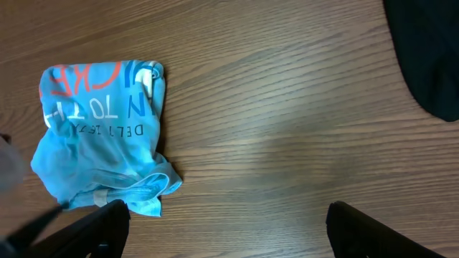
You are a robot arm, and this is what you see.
[request] The T-shirt near (100, 143): still ahead of the fingertips after they advance 500 mm in the direction they face? Answer yes or no.
[reply] No
[request] The T-shirt near (100, 143) right of the gripper? Answer yes or no.
[reply] No
[request] What is the fingertip distance to the black garment near (430, 58)? Use a full sentence.
[reply] The gap from the gripper tips to the black garment near (430, 58) is around 321 mm.
